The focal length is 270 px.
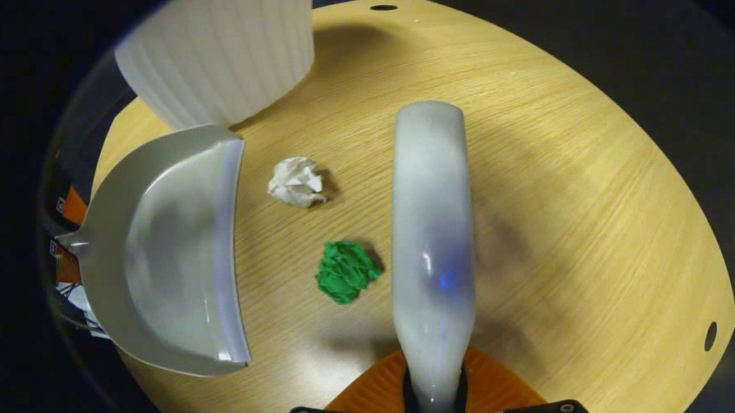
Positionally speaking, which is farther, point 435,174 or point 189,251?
point 189,251

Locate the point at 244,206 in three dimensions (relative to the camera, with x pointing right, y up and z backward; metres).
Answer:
(-0.091, 0.003, -0.187)

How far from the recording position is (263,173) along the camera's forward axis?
19.7 centimetres

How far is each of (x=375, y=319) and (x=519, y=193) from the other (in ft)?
0.422

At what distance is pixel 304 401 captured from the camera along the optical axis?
0.120 metres

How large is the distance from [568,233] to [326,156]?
0.177 meters

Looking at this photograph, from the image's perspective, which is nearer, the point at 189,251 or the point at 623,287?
the point at 623,287

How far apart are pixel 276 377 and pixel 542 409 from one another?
150 mm

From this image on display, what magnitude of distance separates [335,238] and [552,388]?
0.566 ft

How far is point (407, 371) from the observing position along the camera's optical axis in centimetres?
9.5

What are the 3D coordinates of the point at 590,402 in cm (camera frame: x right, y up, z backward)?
(13.9, -13.8, -8.0)

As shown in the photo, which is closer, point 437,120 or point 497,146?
point 437,120

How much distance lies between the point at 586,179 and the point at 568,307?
113mm

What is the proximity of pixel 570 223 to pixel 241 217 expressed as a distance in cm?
22.9

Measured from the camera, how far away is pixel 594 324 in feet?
0.349

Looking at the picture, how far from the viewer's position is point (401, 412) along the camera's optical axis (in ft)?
0.210

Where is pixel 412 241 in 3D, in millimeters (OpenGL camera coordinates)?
(17, -15, -100)

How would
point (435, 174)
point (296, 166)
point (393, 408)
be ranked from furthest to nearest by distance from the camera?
1. point (296, 166)
2. point (435, 174)
3. point (393, 408)

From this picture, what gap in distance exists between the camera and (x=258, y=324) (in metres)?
0.147

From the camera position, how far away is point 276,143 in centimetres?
21.0

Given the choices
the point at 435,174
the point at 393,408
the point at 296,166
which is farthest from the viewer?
the point at 296,166

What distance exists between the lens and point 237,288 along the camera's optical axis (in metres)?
0.160

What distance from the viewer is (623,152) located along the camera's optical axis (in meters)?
0.164
